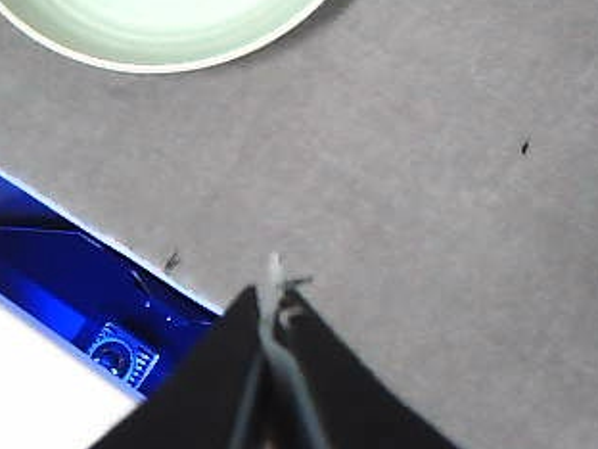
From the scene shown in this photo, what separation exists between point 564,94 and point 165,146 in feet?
0.583

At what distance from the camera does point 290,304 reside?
123mm

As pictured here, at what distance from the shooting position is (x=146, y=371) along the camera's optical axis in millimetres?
915

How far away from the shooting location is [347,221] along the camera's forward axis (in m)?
0.379

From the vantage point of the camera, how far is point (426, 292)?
37.5 cm

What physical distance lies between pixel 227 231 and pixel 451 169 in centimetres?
10.2

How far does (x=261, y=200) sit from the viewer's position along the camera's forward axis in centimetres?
38.1

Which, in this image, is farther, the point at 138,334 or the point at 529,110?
the point at 138,334

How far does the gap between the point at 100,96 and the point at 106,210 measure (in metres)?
0.052

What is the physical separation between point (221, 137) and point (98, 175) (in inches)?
2.26

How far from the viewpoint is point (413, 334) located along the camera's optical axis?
1.227 ft

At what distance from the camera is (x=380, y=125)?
38.2 centimetres

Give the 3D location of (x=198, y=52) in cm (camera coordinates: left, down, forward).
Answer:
(4.4, -7.5, 37.3)

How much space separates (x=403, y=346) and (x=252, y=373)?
0.904ft

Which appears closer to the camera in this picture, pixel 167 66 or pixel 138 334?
pixel 167 66

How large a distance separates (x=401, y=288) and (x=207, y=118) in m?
0.114

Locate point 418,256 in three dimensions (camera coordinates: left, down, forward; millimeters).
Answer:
(-52, 13, 377)

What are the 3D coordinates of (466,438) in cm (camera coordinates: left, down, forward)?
(-6.9, 8.8, 37.0)

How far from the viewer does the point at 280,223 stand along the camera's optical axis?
0.380 metres

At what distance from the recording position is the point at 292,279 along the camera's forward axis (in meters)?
0.374

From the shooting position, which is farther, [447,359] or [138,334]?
[138,334]
